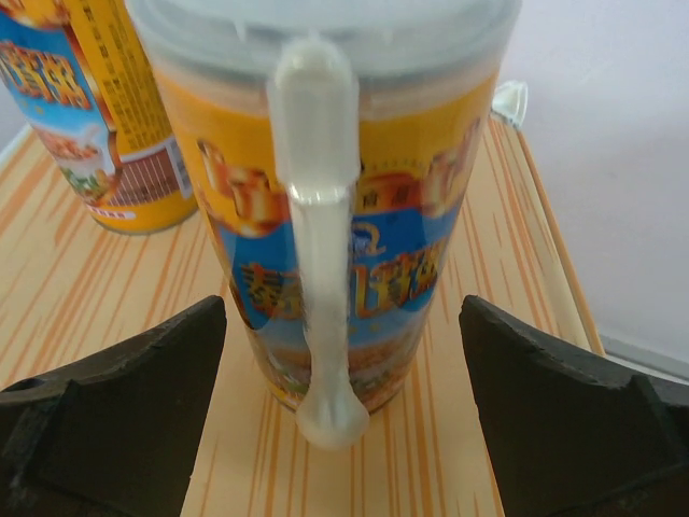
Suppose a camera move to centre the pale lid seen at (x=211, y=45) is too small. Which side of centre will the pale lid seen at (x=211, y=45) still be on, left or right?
left
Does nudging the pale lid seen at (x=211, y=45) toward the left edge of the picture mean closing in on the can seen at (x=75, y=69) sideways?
yes
